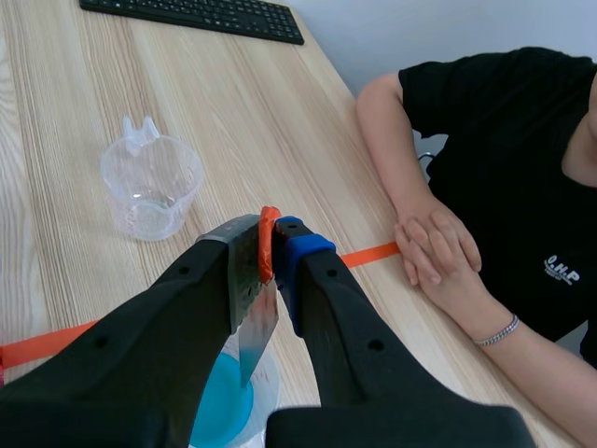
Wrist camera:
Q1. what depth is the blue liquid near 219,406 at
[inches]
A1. 13.0 in

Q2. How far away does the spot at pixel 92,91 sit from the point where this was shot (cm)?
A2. 48.8 cm

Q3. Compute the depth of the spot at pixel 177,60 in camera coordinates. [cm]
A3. 59.1 cm

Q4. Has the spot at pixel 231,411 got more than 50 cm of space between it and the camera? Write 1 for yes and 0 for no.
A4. 0

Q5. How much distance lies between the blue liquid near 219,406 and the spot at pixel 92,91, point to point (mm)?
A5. 433 mm

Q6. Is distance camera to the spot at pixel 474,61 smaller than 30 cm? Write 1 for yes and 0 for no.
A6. 0

